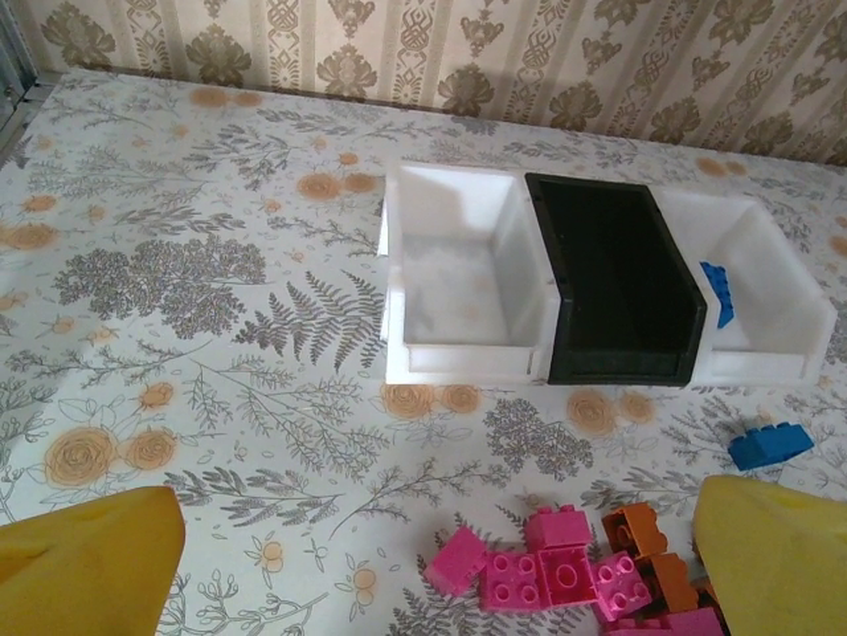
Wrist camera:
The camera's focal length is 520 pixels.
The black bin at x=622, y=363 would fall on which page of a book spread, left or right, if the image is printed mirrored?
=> left
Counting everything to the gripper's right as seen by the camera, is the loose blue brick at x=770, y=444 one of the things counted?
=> yes
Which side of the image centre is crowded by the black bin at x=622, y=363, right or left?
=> right
